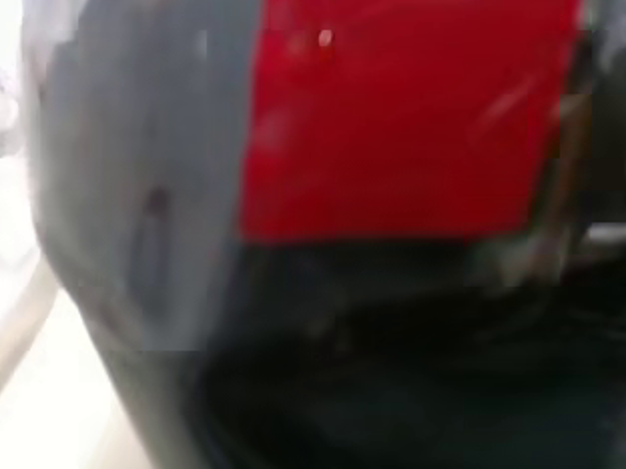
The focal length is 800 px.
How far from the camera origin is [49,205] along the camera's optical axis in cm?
12.0

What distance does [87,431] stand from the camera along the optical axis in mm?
159

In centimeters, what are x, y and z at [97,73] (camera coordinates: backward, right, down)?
(-11.5, -3.1, -2.3)

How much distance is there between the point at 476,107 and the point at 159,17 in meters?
0.05

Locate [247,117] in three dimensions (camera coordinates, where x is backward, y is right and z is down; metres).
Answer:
(-0.111, -0.009, -0.016)

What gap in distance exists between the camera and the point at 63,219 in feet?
0.39

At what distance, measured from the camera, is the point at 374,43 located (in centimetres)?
11.0

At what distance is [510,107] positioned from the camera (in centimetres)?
11.1

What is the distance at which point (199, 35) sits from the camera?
4.41 inches

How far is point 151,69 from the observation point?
0.11 m

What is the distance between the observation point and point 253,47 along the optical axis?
11.2cm

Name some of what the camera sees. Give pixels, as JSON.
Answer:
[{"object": "drink", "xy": [496, 437]}]
